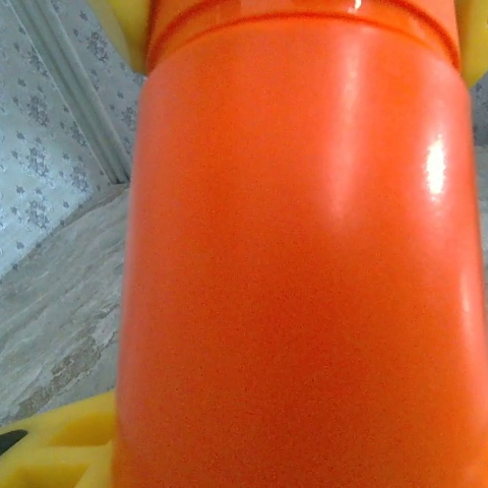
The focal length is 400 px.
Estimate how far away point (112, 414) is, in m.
0.07
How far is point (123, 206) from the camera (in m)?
0.68
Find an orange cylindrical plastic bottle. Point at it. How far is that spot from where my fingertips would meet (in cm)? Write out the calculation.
Where the fingertips would meet: at (306, 394), depth ≈ 9.3 cm
Orange cylindrical plastic bottle: at (306, 332), depth ≈ 4.5 cm
Ahead = object depth − fingertip depth = 4.5 − 9.3 = -4.8 cm
Right of the fingertips ≈ -0.1 cm
Down from the fingertips ≈ -2.5 cm
Total distance = √(ahead² + right² + down²) = √((-4.8)² + (-0.1)² + (-2.5)²) = 5.4 cm
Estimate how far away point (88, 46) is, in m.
0.67
